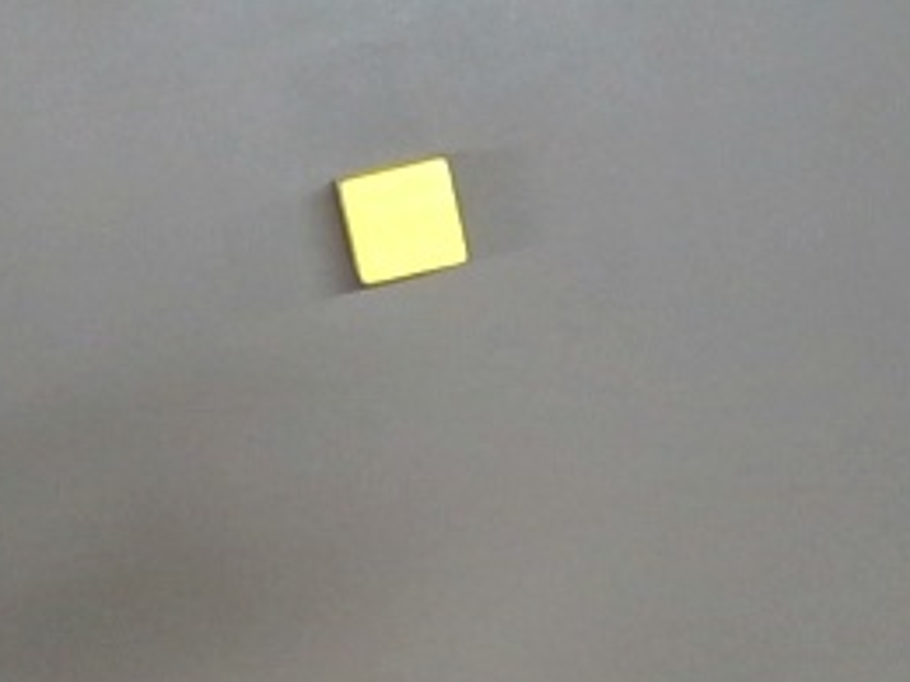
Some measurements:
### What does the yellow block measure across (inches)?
~2.0 inches

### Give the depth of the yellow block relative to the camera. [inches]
~24.8 inches

